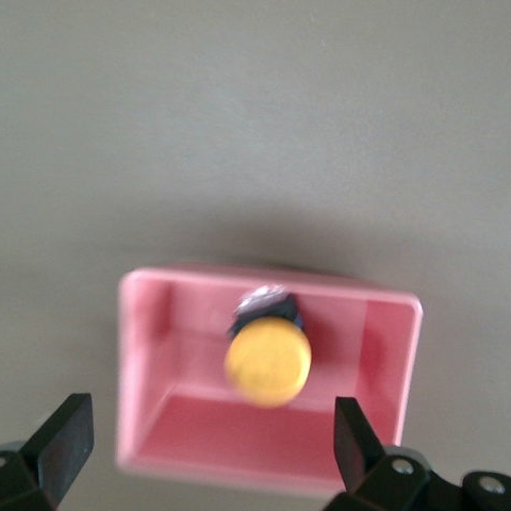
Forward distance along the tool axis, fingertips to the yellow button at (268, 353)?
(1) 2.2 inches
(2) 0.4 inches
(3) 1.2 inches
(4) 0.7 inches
(3)
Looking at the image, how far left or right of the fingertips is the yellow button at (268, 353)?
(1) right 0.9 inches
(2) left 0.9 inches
(1)
